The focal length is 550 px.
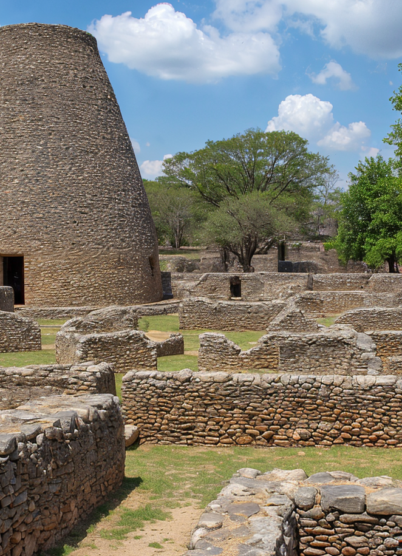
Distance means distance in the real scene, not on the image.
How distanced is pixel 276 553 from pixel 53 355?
543 inches

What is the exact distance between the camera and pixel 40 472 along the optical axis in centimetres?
538

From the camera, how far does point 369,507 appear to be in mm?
4905

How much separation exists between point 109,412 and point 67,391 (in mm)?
2176

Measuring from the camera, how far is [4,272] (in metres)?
28.1

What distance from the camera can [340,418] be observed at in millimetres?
9550

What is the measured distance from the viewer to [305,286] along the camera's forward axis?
35763mm

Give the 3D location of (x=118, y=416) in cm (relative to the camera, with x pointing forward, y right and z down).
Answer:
(764, -117, 196)

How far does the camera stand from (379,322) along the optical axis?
2251 cm

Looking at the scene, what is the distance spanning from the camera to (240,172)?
55595mm

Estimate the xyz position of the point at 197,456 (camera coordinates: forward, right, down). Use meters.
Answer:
(9.17, -0.07, 3.03)

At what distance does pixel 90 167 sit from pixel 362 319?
50.2ft

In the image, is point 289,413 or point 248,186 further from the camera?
point 248,186

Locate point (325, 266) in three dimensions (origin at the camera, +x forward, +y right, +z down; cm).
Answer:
(5264, 1168, -99)

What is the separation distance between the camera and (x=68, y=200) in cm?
2753

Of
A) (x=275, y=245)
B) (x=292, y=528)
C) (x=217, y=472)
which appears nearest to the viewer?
(x=292, y=528)

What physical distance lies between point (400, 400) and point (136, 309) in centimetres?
1746

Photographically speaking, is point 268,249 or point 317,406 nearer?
point 317,406

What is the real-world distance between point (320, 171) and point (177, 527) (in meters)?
52.0

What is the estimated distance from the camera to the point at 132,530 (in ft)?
20.2

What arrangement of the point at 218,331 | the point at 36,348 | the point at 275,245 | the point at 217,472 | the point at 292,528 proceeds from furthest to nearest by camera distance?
1. the point at 275,245
2. the point at 218,331
3. the point at 36,348
4. the point at 217,472
5. the point at 292,528

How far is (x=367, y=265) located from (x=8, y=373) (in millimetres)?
41758

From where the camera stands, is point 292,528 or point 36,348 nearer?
point 292,528
